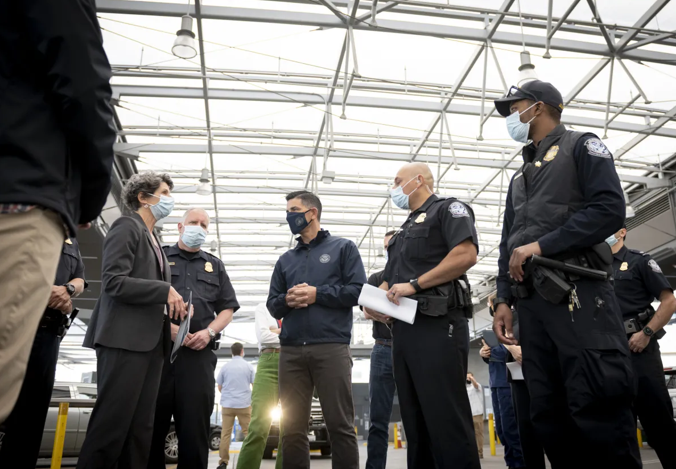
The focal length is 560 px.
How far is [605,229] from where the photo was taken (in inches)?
90.6

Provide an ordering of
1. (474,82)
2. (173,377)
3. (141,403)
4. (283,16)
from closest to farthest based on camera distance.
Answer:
(141,403) < (173,377) < (283,16) < (474,82)

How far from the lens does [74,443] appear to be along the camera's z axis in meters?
7.74

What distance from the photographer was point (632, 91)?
1076cm

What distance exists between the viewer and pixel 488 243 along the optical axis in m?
18.7

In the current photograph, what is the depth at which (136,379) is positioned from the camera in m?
2.71

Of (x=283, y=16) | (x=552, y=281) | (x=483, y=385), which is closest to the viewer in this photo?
(x=552, y=281)

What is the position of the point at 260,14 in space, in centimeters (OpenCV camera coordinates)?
(-123, -347, 875)

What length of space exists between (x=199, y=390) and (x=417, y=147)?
10.3 metres

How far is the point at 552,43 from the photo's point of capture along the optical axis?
9360mm

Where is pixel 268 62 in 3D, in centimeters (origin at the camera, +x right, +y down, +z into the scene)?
(-128, -316, 1023)

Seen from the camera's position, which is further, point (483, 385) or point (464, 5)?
point (483, 385)

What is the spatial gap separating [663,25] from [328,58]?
560 cm

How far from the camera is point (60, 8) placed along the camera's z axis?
4.39ft

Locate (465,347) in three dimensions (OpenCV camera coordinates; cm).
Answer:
(63, 56, 277)

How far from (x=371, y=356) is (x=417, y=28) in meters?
6.19

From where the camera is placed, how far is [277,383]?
164 inches

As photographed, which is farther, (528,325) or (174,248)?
(174,248)

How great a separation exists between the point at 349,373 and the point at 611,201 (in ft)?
5.80

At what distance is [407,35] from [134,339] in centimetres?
802

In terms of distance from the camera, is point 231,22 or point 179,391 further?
point 231,22

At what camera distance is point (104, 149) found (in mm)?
1439

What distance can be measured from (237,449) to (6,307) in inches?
545
